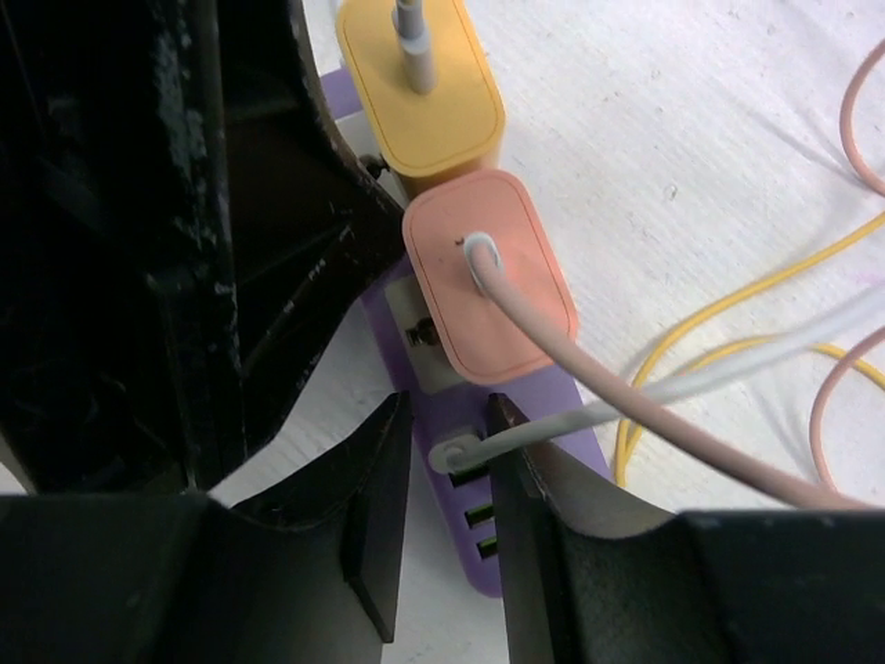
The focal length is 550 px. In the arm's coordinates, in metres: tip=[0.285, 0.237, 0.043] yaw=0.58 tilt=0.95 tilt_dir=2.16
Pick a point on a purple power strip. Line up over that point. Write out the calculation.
Purple power strip: pixel (450, 411)
Spot straight below the gripper: (448, 406)
Error right in the image ≈ 0.000 m
Error up in the image ≈ -0.001 m
Image right, in the arm's axes = (cos(yaw), sin(yaw)) = (cos(0.58), sin(0.58)) = (0.836, 0.548)
Image up, in the arm's axes = (-sin(yaw), cos(yaw)) = (-0.548, 0.836)
Move = error right * image right + error up * image up = 0.000 * (0.836, 0.548) + (-0.001) * (-0.548, 0.836) = (0.001, -0.001) m
Goal = tip + move = (0.285, 0.237) + (0.001, -0.001) = (0.286, 0.236) m
Length of the move = sqrt(0.001^2 + (-0.001)^2) = 0.001 m
Already lined up (within 0.02 m)? 0.001 < 0.02, so yes
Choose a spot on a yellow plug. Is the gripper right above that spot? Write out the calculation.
Yellow plug: pixel (440, 132)
Spot straight below the gripper: (448, 406)
Error right in the image ≈ 0.000 m
Error up in the image ≈ 0.058 m
Image right, in the arm's axes = (cos(yaw), sin(yaw)) = (cos(0.58), sin(0.58)) = (0.836, 0.548)
Image up, in the arm's axes = (-sin(yaw), cos(yaw)) = (-0.548, 0.836)
Move = error right * image right + error up * image up = 0.000 * (0.836, 0.548) + 0.058 * (-0.548, 0.836) = (-0.032, 0.048) m
Goal = tip + move = (0.285, 0.237) + (-0.032, 0.048) = (0.253, 0.285) m
Length of the move = sqrt((-0.032)^2 + 0.048^2) = 0.058 m
Lined up (within 0.02 m)? 0.058 >= 0.02, so no
